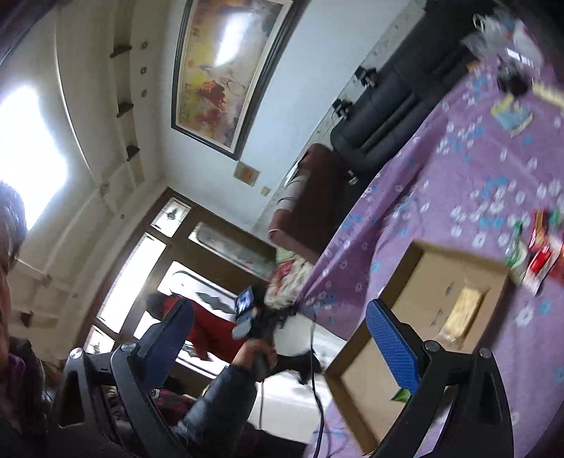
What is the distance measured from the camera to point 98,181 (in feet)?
5.958

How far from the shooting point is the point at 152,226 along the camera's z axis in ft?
9.669

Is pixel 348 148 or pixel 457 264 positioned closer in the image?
pixel 457 264

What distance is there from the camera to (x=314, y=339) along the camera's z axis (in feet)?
6.221

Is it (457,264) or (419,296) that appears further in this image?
(419,296)

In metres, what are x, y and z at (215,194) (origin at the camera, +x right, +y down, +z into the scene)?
(-0.944, -0.645, 3.057)

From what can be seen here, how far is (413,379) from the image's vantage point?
55mm

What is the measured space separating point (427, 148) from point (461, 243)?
0.870 ft

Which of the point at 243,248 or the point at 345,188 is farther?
the point at 243,248

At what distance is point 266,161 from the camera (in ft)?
7.294

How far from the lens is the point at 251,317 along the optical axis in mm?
417

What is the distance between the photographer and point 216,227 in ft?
10.961

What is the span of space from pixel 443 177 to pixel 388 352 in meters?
0.412

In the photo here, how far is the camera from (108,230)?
2.464 m

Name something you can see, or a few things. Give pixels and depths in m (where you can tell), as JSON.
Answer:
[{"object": "blue-yellow packet", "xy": [511, 113]}, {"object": "shallow cardboard box", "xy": [416, 282], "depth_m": 0.308}, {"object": "purple flowered cloth", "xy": [458, 176], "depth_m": 0.297}, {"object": "green wrapper", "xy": [400, 396]}, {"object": "yellowish snack pack", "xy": [462, 317]}]

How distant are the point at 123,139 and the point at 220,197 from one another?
1653 mm

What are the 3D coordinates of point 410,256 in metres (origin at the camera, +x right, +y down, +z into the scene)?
(0.227, 0.032, 0.326)

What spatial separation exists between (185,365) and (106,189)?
8.210 feet
